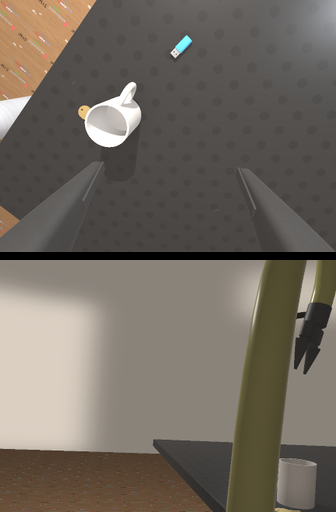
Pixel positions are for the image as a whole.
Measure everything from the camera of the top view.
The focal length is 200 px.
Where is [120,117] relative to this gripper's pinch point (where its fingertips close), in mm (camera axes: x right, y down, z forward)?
(-91, -38, 273)

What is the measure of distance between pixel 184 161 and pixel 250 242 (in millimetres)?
235

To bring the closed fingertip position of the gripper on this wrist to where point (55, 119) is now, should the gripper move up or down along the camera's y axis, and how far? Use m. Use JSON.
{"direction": "up", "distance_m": 0.035}

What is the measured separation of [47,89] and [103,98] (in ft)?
0.366

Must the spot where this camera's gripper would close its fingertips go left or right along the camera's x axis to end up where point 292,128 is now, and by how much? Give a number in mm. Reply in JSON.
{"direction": "right", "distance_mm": 220}

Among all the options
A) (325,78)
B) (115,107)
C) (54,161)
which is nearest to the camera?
(115,107)

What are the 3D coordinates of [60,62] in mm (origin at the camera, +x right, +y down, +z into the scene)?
(-195, -116, 360)

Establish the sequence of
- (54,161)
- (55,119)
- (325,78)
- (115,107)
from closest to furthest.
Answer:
(115,107)
(325,78)
(55,119)
(54,161)

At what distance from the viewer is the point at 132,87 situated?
304 mm

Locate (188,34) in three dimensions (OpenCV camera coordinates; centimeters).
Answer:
(3.4, -15.1, 32.6)

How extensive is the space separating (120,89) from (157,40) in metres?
0.108

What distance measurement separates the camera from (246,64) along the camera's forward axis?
33.0cm

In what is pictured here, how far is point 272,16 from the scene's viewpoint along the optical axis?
12.11 inches

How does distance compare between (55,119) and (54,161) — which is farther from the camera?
(54,161)

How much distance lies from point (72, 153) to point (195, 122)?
26.0 centimetres

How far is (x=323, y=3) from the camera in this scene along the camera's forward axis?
11.65 inches

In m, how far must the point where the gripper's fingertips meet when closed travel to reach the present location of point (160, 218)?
0.378

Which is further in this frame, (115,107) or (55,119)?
(55,119)

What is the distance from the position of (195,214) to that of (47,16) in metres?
1.255

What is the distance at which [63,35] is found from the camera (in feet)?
3.616

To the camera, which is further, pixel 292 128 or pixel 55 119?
pixel 55 119

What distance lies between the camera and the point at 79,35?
344 millimetres

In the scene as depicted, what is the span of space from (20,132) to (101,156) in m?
0.176

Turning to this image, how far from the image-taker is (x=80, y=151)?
1.336ft

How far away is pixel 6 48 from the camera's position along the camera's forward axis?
1.156 meters

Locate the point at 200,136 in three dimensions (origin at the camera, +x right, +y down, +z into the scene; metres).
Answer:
(0.061, 0.019, 0.373)

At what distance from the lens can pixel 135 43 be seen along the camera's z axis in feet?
1.111
